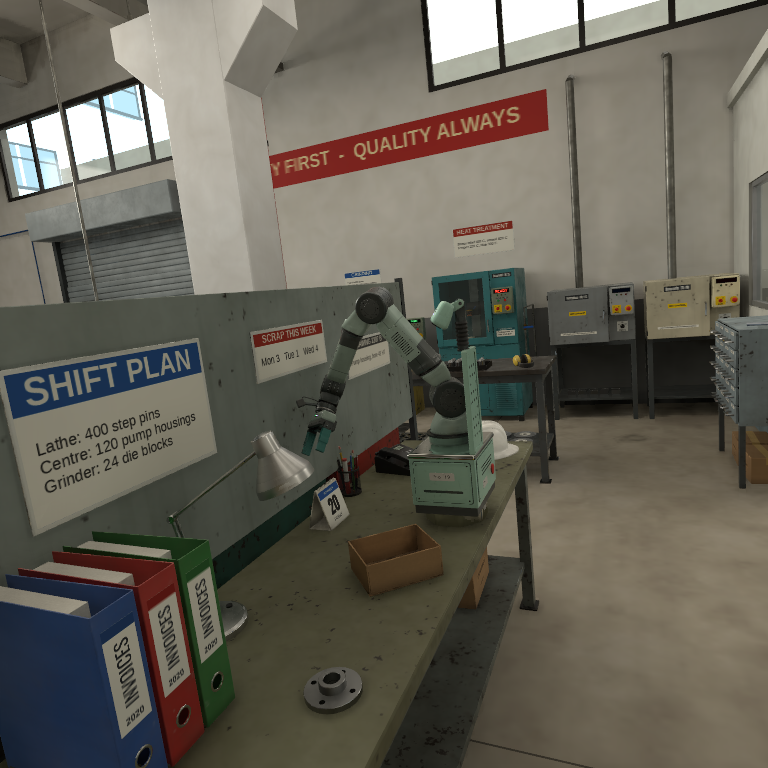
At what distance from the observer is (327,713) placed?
0.968 meters

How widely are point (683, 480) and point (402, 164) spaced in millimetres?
4716

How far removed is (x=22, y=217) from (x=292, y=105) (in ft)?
18.116

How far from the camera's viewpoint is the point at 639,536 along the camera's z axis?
121.90 inches

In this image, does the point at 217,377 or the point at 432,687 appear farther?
the point at 432,687

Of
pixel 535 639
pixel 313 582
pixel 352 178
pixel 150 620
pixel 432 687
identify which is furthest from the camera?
pixel 352 178

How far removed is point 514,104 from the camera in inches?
236.16

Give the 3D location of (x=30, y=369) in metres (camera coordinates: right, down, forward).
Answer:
(-0.665, -0.027, 1.032)

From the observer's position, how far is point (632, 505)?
3508 mm

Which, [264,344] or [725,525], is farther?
[725,525]

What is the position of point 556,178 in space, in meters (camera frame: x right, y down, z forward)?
(1.880, -2.240, 5.977)

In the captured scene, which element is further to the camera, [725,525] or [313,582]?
[725,525]

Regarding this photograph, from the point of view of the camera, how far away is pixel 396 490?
6.658ft

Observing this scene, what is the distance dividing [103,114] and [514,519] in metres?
8.502

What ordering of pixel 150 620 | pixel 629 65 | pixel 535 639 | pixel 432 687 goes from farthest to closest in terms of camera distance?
pixel 629 65, pixel 535 639, pixel 432 687, pixel 150 620

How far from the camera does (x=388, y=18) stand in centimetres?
634.5

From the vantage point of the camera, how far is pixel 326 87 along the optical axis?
6792 mm

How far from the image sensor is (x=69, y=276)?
912.2 centimetres

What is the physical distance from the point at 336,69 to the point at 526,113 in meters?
2.425

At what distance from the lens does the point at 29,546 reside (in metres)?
1.023

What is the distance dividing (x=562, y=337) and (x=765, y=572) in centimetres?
323.8

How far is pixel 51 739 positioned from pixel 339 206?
6.785m

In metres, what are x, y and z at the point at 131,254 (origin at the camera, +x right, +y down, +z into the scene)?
(-3.916, -2.009, 8.505)
